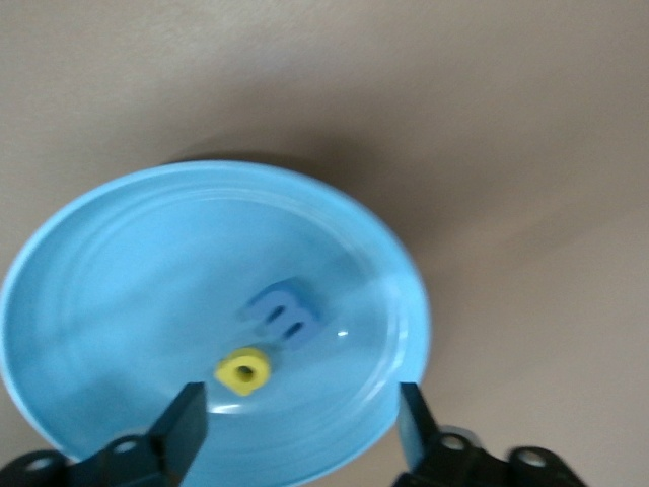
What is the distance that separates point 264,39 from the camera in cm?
15.7

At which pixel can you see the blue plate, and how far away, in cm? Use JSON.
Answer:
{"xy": [123, 284], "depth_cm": 18.4}

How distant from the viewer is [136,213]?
16.6cm

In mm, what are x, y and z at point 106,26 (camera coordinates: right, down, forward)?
(-84, -84, 148)

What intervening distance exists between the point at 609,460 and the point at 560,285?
0.181 m

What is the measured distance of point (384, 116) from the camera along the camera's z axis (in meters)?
0.176

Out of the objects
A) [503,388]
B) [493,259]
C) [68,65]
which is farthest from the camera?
[503,388]

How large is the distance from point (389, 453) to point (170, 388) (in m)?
0.151

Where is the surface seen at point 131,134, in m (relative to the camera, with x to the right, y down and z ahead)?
(-0.082, -0.048, 0.164)

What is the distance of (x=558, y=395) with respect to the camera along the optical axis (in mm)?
266

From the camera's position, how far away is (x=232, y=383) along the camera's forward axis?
20.7 centimetres

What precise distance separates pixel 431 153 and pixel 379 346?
0.341ft

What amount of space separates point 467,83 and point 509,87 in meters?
0.021

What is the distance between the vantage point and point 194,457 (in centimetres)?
14.0

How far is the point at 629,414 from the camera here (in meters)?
0.284

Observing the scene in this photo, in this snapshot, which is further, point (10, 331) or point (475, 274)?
point (475, 274)

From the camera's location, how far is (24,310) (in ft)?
0.550
